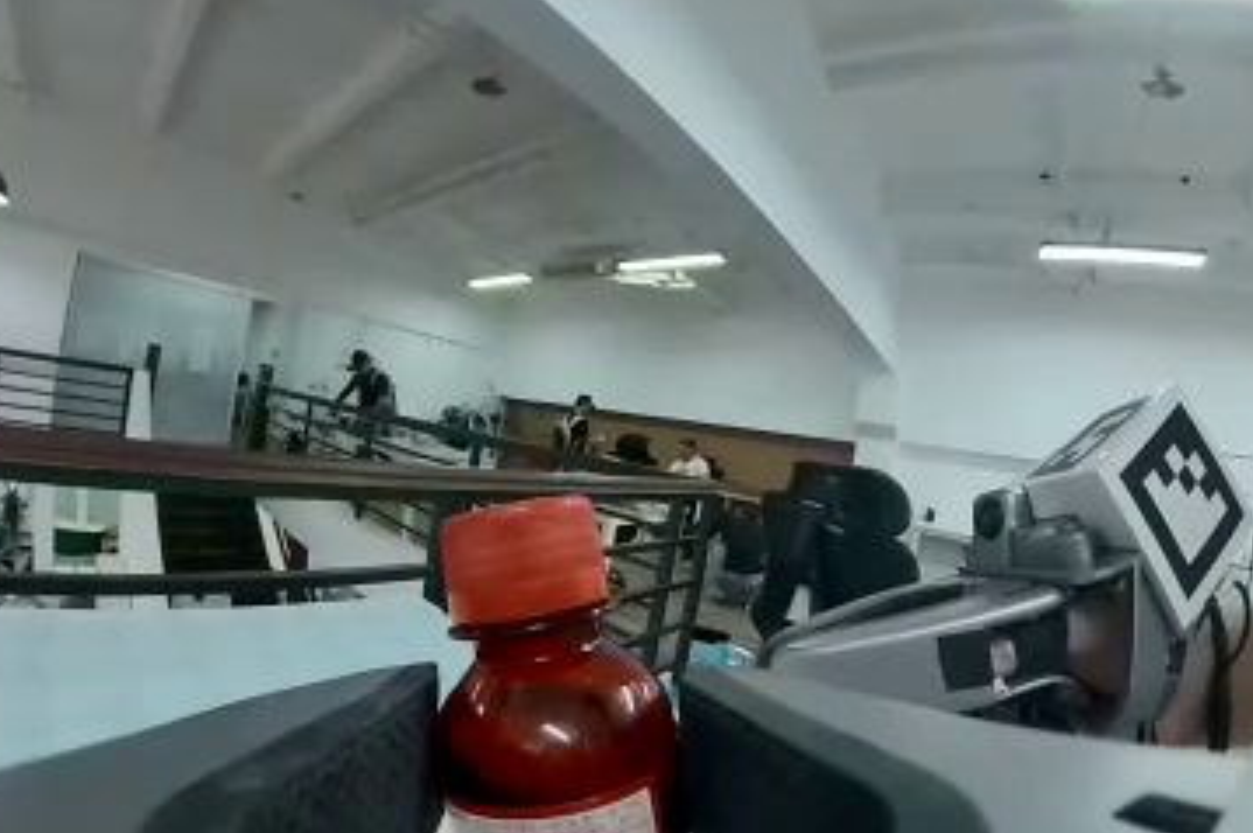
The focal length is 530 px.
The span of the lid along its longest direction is three centimetres.
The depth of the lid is nine centimetres.
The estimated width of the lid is two centimetres.
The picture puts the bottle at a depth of eight centimetres.
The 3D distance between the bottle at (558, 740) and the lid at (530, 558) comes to three centimetres.
